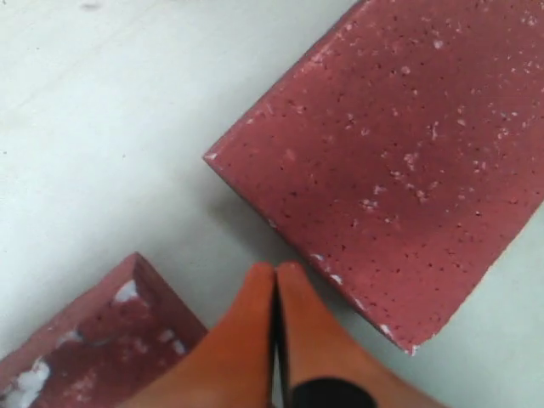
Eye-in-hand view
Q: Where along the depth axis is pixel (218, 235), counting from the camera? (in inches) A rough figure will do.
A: 8
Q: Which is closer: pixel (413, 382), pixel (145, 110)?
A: pixel (145, 110)
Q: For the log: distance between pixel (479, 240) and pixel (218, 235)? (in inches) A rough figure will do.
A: 4
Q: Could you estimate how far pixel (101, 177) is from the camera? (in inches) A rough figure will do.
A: 7
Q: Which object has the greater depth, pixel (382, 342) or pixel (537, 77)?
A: pixel (382, 342)
